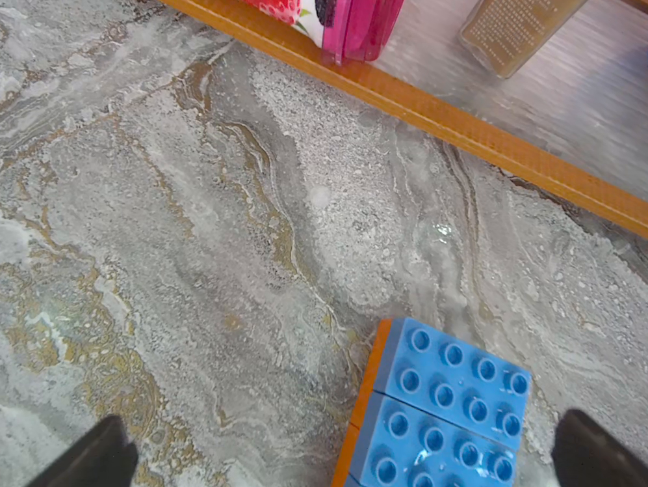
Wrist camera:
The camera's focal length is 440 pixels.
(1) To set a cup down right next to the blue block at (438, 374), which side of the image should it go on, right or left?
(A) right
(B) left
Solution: (A) right
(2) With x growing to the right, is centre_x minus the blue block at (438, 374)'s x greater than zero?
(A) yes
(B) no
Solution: (B) no
